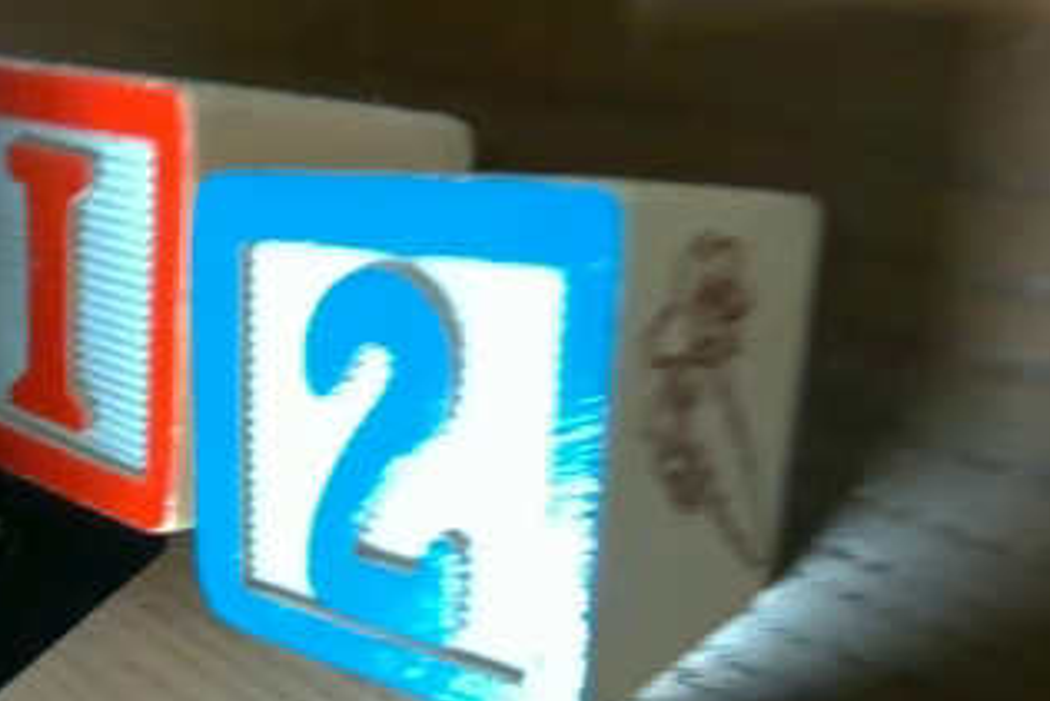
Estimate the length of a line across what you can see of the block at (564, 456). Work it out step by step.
Physical size ≈ 3.9 cm
Edges: (200, 445), (785, 463)
Size in the image = √((785 − 200)² + (463 − 445)²) = 585 px
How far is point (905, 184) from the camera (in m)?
0.071
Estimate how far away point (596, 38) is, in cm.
8.1
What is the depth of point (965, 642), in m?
0.074
